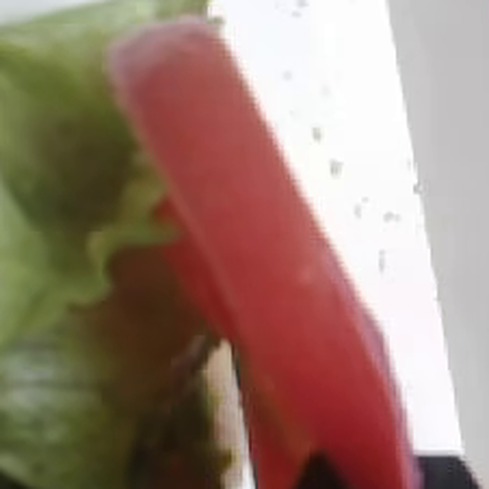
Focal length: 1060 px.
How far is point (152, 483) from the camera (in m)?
0.137
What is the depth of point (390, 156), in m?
0.235
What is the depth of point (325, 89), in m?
0.213
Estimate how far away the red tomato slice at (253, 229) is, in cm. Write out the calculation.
Actual size ≈ 4.6 cm
Opposite edges: (182, 21), (334, 465)
Size in the image = √((334 - 182)² + (465 - 21)²) = 469 px
Distance from the camera = focal length · actual size / size in the image = 1060 · 4.6 / 469 = 10.4 cm
